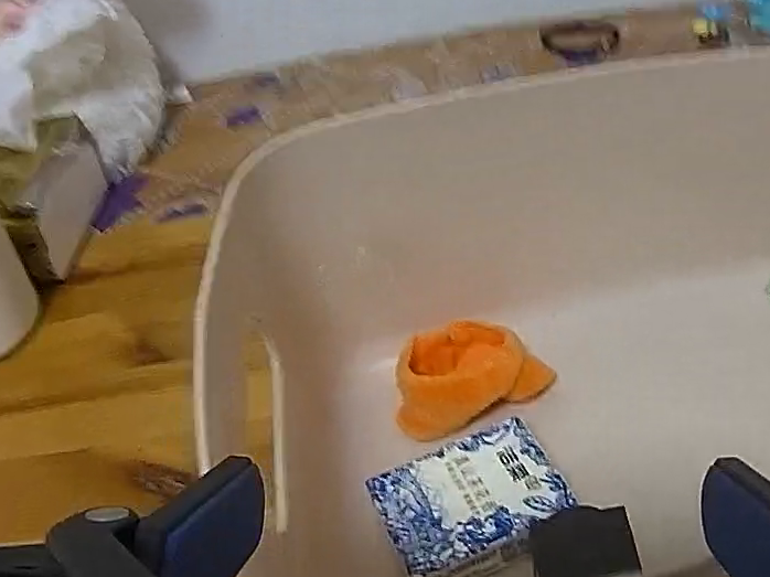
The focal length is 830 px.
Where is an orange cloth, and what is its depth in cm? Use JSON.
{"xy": [462, 369], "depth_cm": 32.2}
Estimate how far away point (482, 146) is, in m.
0.317
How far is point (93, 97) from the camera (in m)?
0.484
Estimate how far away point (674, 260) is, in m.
0.369
